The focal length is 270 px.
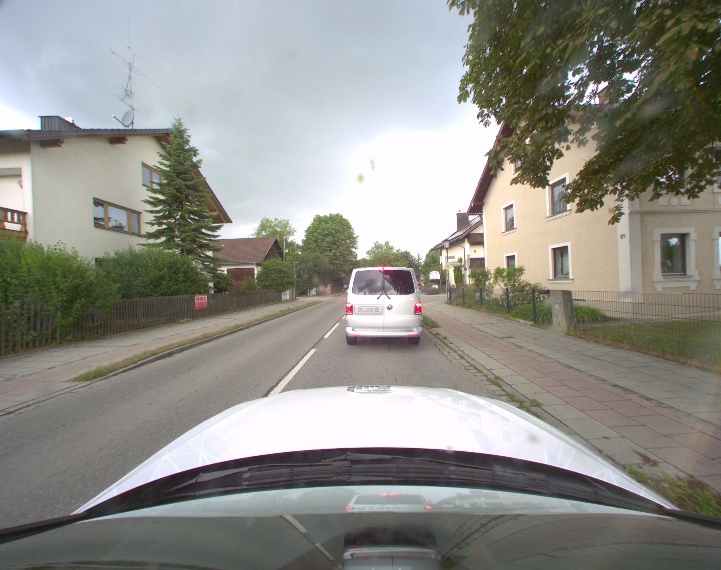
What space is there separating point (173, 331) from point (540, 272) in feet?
50.5

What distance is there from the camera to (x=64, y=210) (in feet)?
35.7

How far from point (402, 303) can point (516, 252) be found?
11.5 meters

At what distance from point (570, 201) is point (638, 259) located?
567 centimetres

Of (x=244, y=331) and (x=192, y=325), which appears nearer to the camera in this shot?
(x=244, y=331)

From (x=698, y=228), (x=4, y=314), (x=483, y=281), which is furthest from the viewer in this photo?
(x=483, y=281)

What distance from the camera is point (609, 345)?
5.55 m

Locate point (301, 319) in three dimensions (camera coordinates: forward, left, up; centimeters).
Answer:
(1224, 290, -160)

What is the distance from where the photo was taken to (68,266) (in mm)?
6766

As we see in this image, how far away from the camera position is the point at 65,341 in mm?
6741

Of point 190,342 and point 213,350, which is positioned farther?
point 190,342

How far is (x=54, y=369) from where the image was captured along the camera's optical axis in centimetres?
503

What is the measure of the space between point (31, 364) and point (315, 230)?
143 ft

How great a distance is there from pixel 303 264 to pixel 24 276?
86.8ft

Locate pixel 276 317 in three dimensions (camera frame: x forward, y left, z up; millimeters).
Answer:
(13035, 4282, -1629)

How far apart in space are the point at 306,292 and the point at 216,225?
2100cm

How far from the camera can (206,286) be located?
1317cm

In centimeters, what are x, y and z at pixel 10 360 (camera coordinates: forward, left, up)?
(552, 726, -156)

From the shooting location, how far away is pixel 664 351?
468 cm

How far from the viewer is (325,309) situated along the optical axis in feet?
56.4

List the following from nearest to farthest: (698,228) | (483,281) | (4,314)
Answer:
(4,314) < (698,228) < (483,281)

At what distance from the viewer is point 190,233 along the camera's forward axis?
1302 centimetres

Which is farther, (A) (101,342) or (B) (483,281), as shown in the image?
(B) (483,281)
